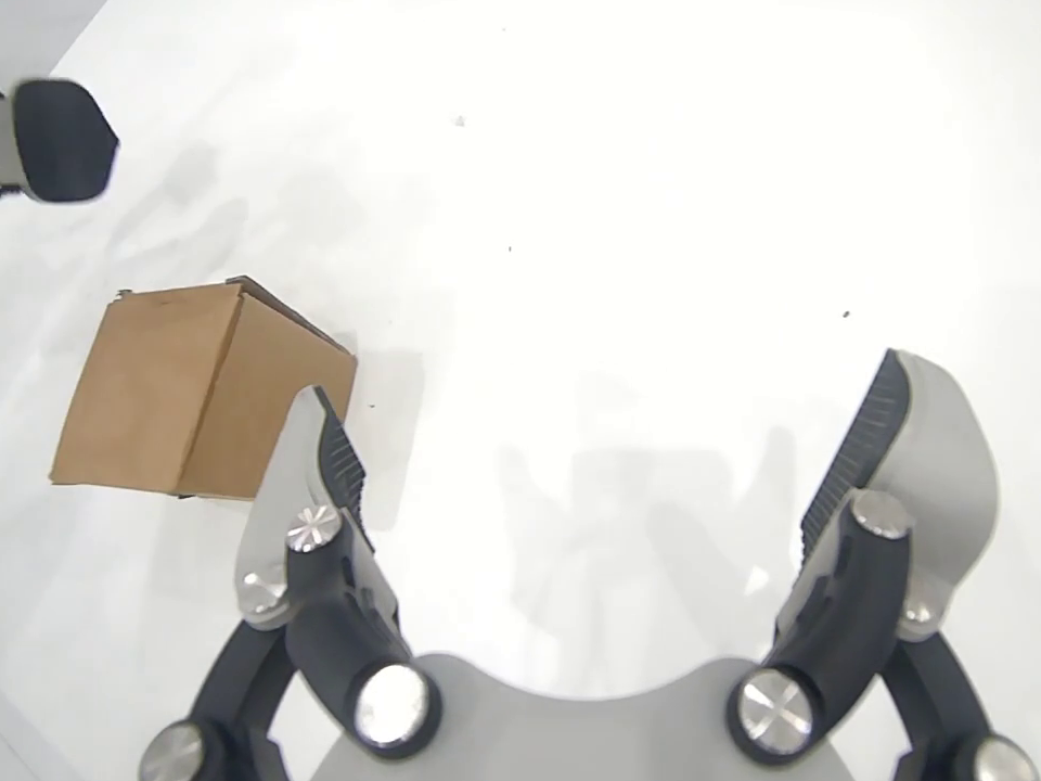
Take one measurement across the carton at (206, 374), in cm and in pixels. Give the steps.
Real span ≈ 8.2 cm
Edges: (195, 495), (216, 283)
Span in pixels = √((216 - 195)² + (495 - 283)²) = 213 px
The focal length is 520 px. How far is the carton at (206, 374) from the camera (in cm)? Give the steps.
Depth = focal length · real span / span in pixels = 520 · 8.2 / 213 = 20.0 cm
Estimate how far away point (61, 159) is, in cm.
22.7
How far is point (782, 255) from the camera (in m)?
0.26
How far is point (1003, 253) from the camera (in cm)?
23.3
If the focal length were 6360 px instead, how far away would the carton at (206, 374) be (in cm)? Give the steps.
Depth = focal length · real span / span in pixels = 6360 · 8.2 / 213 = 244.8 cm
